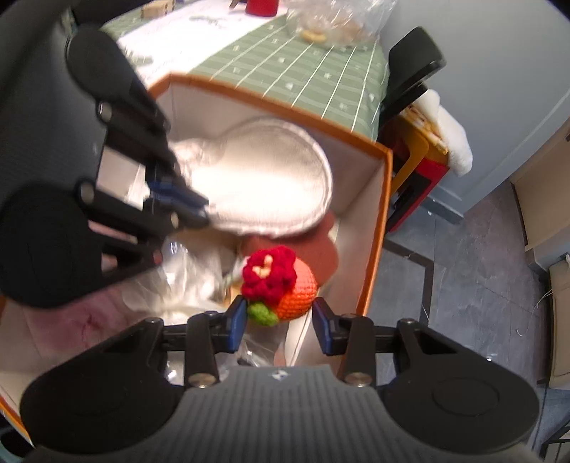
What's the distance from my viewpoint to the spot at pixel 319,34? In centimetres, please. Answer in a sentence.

Along the camera's viewing axis, the spot at pixel 319,34 is 48.3 centimetres out.

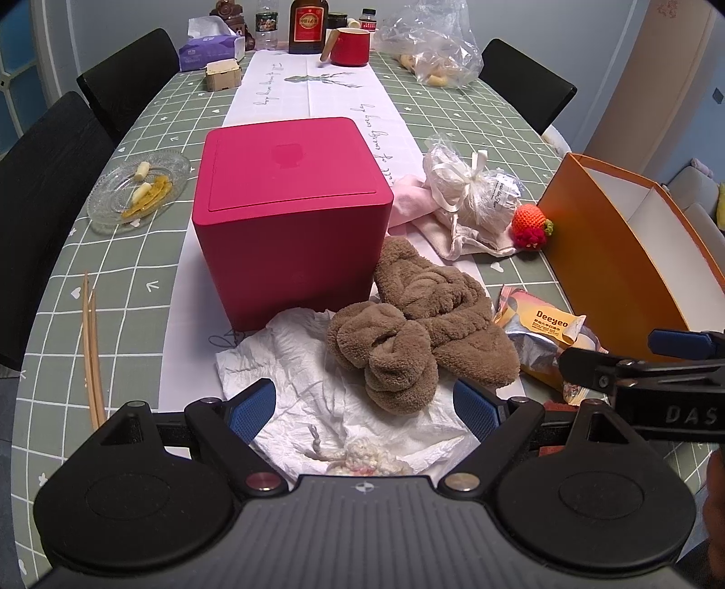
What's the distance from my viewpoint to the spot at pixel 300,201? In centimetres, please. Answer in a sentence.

Along the camera's viewing axis, the spot at pixel 300,201 is 17.8 centimetres out.

